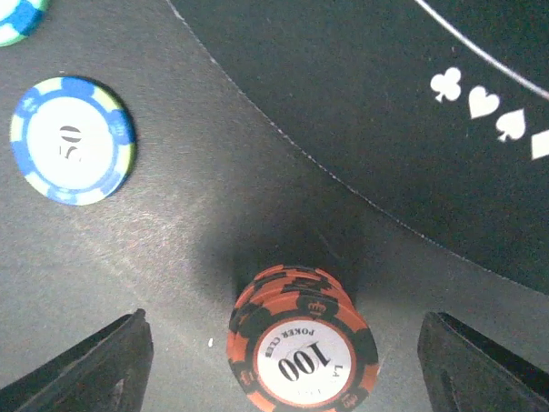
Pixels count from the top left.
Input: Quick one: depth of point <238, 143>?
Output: Approximately 110 mm
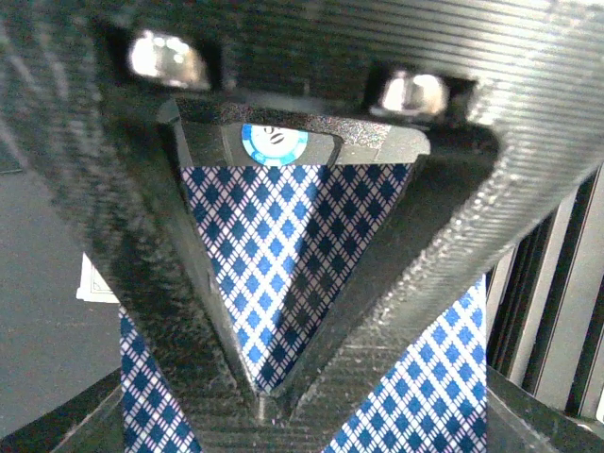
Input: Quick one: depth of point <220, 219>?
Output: Approximately 63 mm
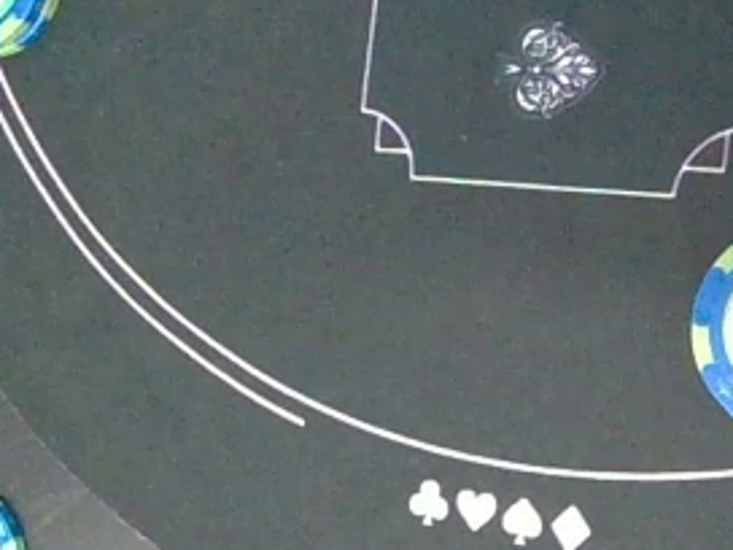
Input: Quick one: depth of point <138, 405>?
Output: Approximately 267 mm
